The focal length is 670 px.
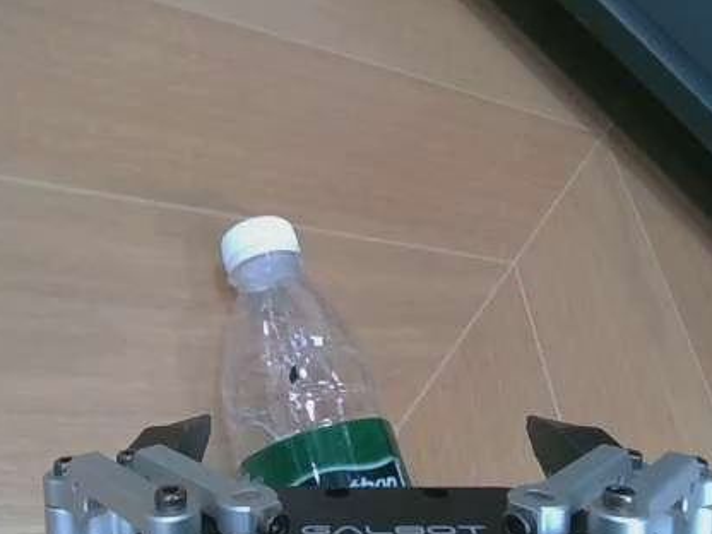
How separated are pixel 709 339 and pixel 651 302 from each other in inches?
2.07

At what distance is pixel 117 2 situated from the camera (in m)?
0.36

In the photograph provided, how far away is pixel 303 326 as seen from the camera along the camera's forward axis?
10.06 inches

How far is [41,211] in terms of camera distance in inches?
11.07

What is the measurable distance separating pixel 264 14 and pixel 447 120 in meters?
0.14

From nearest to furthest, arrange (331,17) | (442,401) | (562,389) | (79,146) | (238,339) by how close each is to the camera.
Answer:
(238,339) → (79,146) → (442,401) → (562,389) → (331,17)

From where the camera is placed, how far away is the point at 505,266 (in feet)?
1.34

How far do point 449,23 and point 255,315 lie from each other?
0.35 meters

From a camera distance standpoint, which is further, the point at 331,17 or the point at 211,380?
the point at 331,17

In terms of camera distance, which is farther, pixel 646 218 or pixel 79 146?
pixel 646 218

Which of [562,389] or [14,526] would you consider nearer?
[14,526]

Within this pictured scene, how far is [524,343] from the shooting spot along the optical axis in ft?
1.25

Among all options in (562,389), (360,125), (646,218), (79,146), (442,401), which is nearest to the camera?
(79,146)

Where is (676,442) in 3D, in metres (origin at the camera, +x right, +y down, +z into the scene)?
(0.188, 0.103, 0.395)

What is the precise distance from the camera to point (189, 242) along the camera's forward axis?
30.9 cm

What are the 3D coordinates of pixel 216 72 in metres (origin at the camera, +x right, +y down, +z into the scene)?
(-0.078, -0.109, 0.374)

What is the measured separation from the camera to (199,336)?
11.30 inches

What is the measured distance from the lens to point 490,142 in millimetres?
466

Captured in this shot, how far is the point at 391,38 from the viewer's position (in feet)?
1.55

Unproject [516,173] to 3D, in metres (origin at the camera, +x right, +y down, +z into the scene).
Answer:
(0.109, -0.064, 0.462)

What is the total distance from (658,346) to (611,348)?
45mm

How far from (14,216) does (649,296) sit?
0.39 m

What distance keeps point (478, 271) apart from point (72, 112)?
23.3cm
